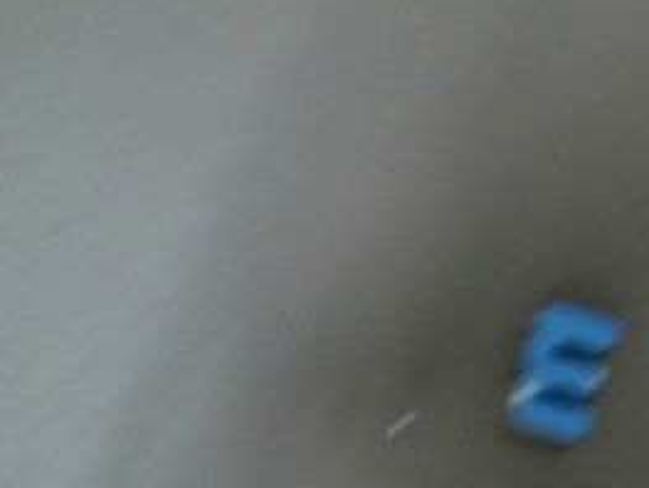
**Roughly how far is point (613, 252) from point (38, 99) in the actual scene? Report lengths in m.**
About 0.167 m, straight-line.

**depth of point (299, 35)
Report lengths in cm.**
Roughly 27.8 cm from the viewpoint.

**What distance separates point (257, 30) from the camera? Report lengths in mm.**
Somewhere near 277 mm.

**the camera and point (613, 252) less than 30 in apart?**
Yes

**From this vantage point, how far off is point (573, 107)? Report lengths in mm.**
About 282 mm from the camera.

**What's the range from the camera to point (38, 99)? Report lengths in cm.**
27.4 cm from the camera.

